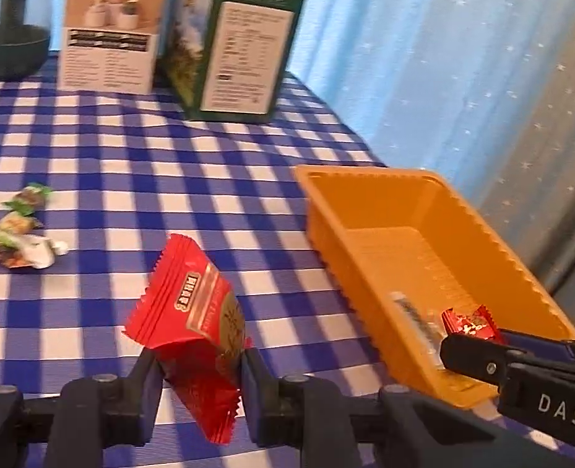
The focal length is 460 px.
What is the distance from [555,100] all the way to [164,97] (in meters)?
1.01

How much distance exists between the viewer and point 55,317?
0.30m

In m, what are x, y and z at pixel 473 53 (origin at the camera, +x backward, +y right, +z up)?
(-0.911, 0.425, 0.390)

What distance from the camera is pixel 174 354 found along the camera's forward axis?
0.424 feet

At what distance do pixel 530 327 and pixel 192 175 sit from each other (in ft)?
1.29

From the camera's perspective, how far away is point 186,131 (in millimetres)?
561

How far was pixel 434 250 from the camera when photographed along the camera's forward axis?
0.53 meters

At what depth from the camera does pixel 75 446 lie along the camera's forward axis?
0.216ft

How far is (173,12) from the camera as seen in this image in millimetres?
612

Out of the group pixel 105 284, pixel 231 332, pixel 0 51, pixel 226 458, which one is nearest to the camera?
pixel 231 332

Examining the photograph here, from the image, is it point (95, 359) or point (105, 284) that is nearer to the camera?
point (95, 359)

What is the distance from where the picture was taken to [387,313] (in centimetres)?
33.0

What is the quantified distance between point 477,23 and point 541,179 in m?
0.51

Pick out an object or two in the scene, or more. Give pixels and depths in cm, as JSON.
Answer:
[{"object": "dark jar", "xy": [10, 24], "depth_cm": 52.1}, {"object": "red snack packet", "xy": [200, 334], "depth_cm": 13.2}, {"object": "white box", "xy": [114, 24], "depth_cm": 54.1}, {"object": "green box", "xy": [237, 46], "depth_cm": 55.0}]

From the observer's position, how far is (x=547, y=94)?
104.8 cm

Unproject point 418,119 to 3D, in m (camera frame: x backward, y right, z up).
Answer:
(-1.014, 0.306, 0.258)

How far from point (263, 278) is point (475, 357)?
0.804ft

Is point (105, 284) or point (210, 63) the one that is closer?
point (105, 284)
